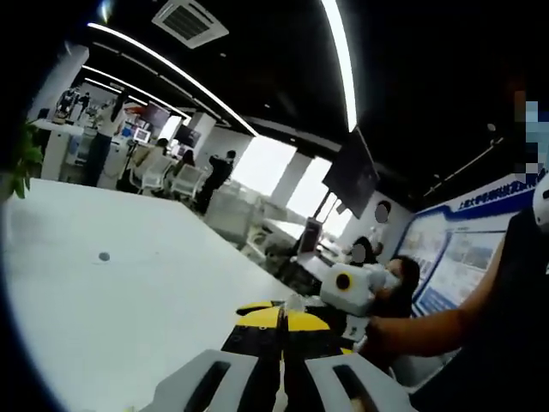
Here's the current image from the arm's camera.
the surface at 250,78 z-depth: 2.55 m
point-to-point distance the surface at 295,133–the surface at 250,78: 1.88 m
the surface at 336,118 depth estimate: 2.84 m
the surface at 162,171 depth from viewpoint: 2.21 m
the surface at 334,107 distance from the surface at 162,171: 2.96 m
